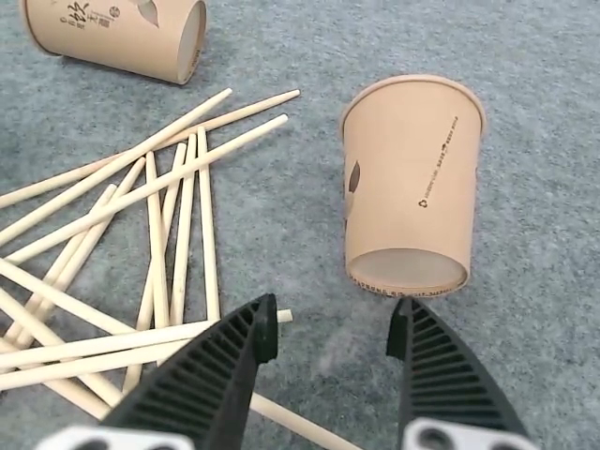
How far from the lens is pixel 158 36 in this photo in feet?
0.76

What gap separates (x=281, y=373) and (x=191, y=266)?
65mm

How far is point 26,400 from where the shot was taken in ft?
0.54

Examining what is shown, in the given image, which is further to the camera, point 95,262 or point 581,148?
point 581,148

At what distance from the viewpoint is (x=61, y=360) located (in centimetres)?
17.0

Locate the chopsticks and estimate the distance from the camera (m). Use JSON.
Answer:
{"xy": [160, 235], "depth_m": 0.201}

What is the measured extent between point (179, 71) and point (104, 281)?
13.2 cm

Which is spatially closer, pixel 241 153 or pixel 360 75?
pixel 241 153

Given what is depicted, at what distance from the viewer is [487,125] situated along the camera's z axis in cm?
27.1

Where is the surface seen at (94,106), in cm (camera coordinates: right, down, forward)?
(-12.6, -7.0, 24.9)

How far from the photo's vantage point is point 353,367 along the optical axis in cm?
18.3

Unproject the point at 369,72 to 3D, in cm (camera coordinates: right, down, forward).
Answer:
(4.2, -10.4, 28.7)

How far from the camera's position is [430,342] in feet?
0.35

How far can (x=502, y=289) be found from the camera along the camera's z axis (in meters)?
0.21

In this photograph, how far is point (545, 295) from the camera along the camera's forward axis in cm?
21.1

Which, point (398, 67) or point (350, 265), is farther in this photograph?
point (398, 67)

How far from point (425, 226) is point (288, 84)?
0.15 meters

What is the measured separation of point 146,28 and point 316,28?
0.13 m
